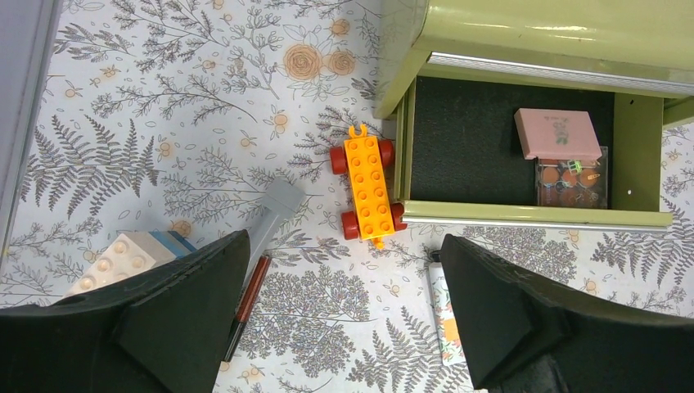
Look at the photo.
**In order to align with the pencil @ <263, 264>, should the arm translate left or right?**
Left.

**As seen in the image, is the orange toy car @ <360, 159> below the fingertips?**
No.

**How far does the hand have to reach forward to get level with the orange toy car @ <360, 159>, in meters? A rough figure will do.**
Around 0.16m.

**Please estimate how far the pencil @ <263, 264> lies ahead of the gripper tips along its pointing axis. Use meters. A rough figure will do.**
Around 0.09m.

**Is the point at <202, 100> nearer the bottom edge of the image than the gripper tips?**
No.

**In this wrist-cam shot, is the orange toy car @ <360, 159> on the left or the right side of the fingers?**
Right.

